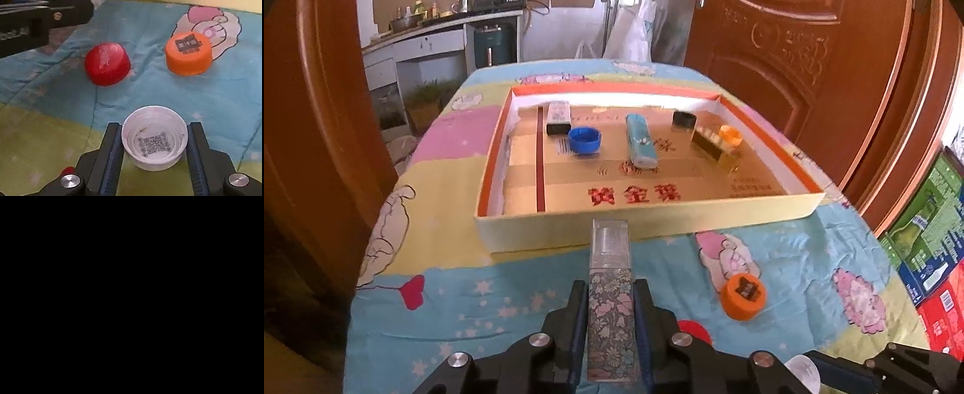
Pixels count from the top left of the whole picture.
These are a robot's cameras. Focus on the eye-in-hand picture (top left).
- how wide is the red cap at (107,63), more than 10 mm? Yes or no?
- yes
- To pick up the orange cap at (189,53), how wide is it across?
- 29 mm
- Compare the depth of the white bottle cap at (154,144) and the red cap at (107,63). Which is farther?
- the red cap
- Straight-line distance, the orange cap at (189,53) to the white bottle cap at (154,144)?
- 66 mm
